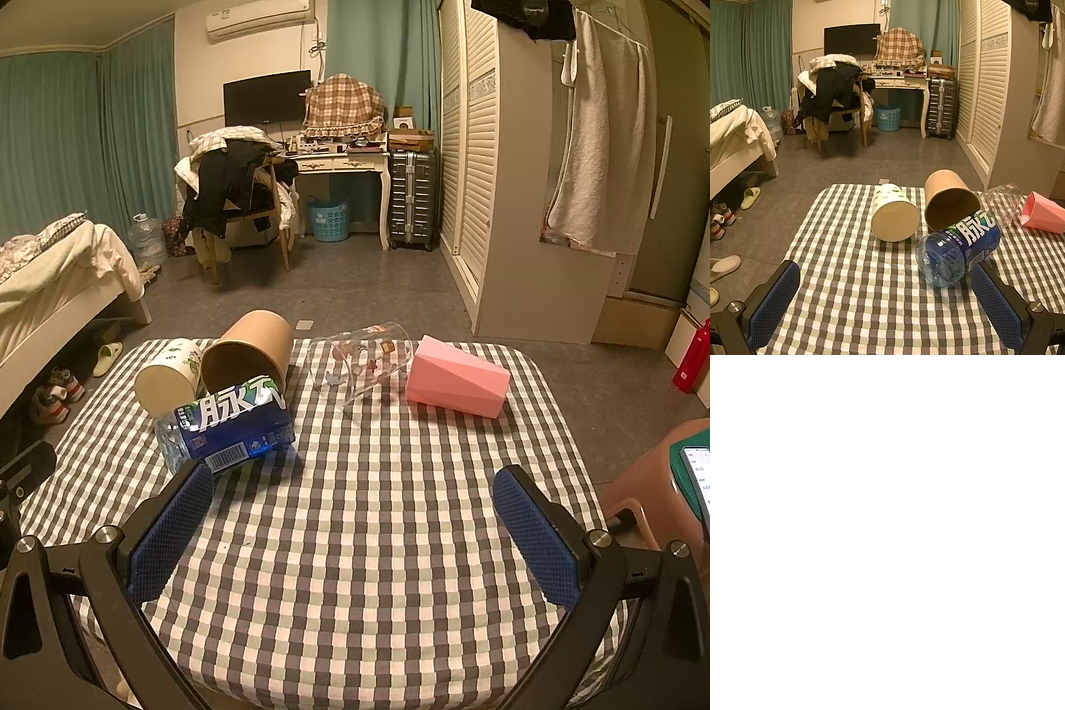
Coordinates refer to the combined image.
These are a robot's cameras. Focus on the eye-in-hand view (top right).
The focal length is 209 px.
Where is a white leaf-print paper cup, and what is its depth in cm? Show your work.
Location: (893, 214)
Endpoints: (871, 209), (920, 217)
Apparent span = √((920 − 871)² + (217 − 209)²) = 50 px
Actual span ≈ 7.1 cm
Distance from the camera = focal length × actual span / apparent span = 209 × 7.1 / 50 = 29.7 cm
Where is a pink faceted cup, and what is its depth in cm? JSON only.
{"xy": [1045, 213], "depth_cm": 30.3}
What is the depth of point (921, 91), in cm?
219.2
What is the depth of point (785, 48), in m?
2.179
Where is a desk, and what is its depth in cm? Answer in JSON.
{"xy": [903, 83], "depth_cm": 198.8}
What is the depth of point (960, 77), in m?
2.039
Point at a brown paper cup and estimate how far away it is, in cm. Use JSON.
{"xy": [949, 197], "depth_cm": 33.2}
